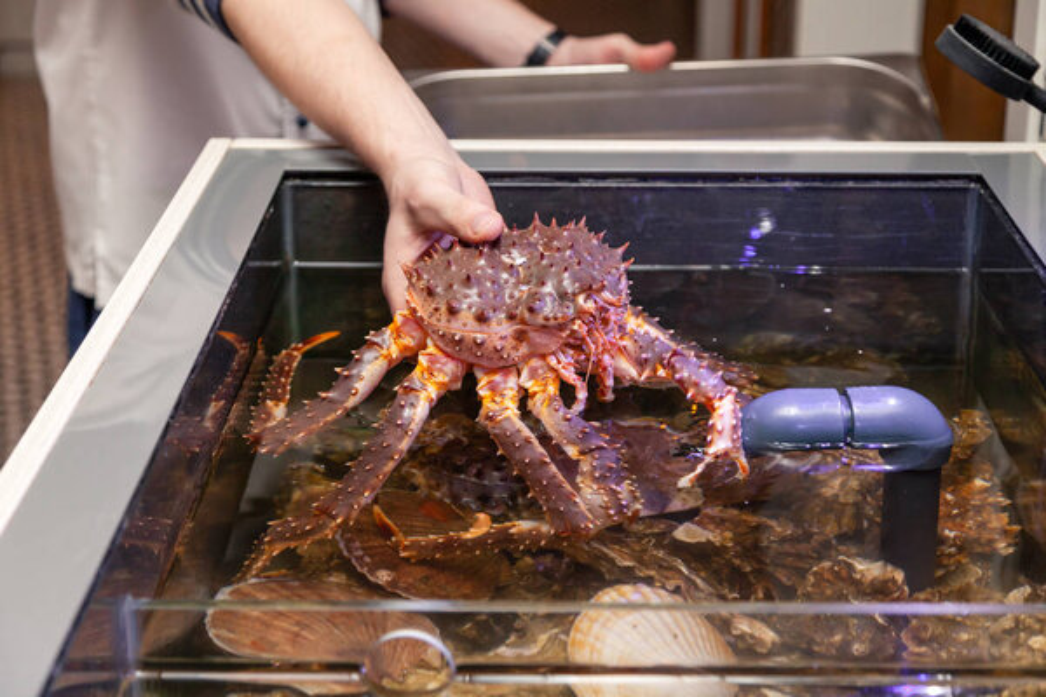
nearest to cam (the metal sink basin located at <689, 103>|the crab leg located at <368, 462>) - The crab leg
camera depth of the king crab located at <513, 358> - 1.29 m
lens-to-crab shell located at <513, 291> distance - 1.28 m
